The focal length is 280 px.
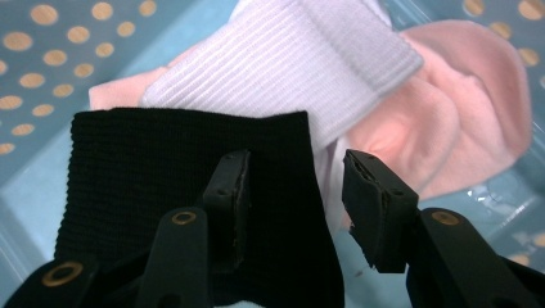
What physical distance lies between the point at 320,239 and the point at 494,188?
9.6 cm

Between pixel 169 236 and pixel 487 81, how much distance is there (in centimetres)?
13.9

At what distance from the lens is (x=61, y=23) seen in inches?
4.47

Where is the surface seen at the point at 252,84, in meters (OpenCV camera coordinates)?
(-0.008, -0.030, 0.121)

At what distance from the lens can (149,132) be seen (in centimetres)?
11.6

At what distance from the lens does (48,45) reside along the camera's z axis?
117 millimetres

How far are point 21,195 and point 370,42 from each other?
0.680 ft

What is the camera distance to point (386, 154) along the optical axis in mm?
130

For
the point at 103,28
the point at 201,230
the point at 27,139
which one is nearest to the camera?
the point at 201,230

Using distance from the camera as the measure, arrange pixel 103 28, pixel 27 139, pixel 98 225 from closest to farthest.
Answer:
pixel 98 225, pixel 103 28, pixel 27 139

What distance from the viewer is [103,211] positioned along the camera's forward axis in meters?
0.12

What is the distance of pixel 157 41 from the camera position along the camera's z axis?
15.3 centimetres

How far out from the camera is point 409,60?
105 millimetres

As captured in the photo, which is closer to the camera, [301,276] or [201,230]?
[201,230]

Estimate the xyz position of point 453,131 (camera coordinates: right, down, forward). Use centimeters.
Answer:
(7.5, -0.9, 11.5)

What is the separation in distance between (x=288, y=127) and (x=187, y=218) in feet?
0.18

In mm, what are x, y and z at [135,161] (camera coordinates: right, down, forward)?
(-57, 3, 116)

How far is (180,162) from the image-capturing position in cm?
11.1

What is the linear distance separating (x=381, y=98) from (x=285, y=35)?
4.8cm

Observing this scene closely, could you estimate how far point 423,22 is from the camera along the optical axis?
0.13m

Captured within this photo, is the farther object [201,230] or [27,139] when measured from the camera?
[27,139]

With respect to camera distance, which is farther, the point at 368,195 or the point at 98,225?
the point at 98,225
